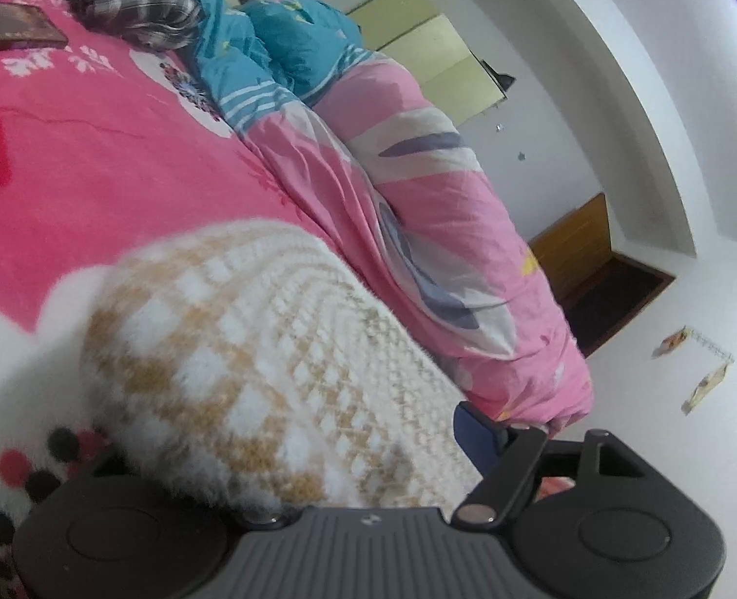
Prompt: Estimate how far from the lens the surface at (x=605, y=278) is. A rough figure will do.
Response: Roughly 9 feet

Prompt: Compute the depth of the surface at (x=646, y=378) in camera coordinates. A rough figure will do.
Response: Roughly 5 feet

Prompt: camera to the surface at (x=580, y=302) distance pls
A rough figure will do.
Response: Roughly 9 feet

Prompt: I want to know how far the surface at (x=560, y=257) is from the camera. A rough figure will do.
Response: Roughly 8 feet

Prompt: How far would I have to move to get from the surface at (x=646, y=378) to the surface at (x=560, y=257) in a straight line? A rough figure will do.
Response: Roughly 4 feet

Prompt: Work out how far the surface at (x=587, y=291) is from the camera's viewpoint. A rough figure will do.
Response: Roughly 9 feet

